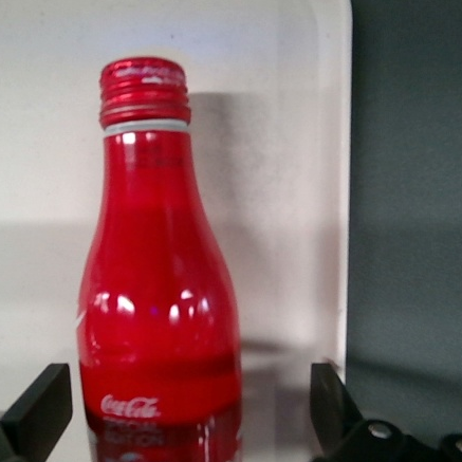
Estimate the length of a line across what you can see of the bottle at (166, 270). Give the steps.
Actual size ≈ 4.6 cm
Opposite edges: (84, 275), (226, 268)
Size in pixels = √((226 - 84)² + (275 - 268)²) = 142 px
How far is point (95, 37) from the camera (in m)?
0.164
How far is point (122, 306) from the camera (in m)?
0.118
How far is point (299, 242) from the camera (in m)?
0.158
